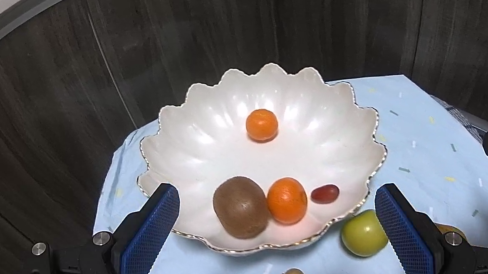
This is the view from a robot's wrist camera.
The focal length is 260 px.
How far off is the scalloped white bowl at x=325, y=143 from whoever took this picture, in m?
About 0.339 metres from the camera.
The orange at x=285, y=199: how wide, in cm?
Probably around 4.0 centimetres.
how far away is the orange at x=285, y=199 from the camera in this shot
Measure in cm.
Depth: 23.6 centimetres.
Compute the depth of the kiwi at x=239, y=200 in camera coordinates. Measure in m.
Roughly 0.223 metres.
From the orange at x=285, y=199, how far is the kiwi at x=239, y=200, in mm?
About 45 millimetres, straight-line.
